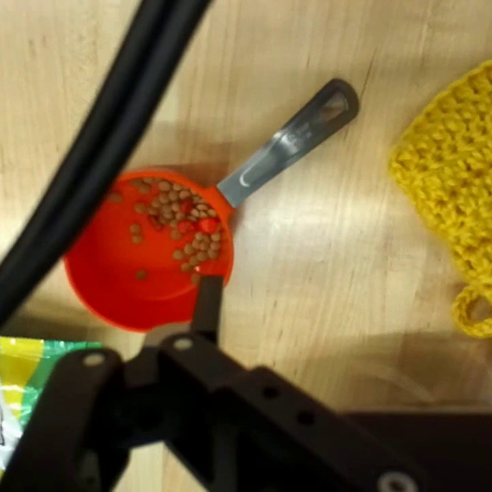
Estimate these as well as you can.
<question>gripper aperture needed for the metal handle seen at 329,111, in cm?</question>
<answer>1.6 centimetres.</answer>
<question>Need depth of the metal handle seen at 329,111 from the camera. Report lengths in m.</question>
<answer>0.229 metres.</answer>
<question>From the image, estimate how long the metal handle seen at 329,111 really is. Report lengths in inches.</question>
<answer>3.0 inches.</answer>
